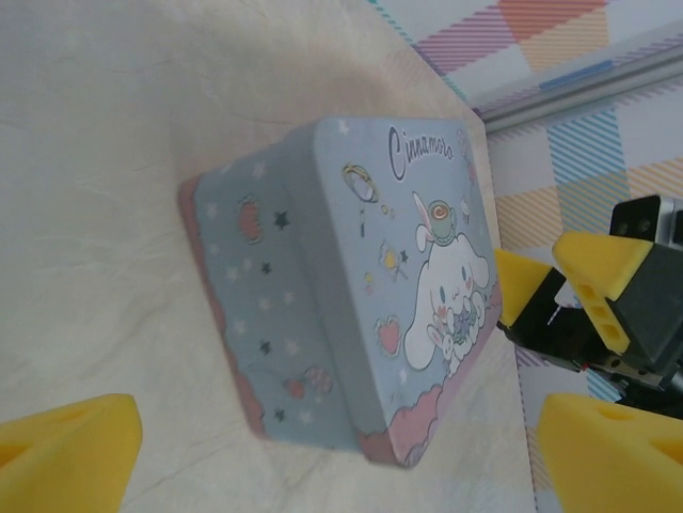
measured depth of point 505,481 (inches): 18.0
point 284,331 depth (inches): 6.1
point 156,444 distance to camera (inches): 5.9
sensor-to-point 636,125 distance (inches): 22.2
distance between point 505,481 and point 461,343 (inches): 13.7
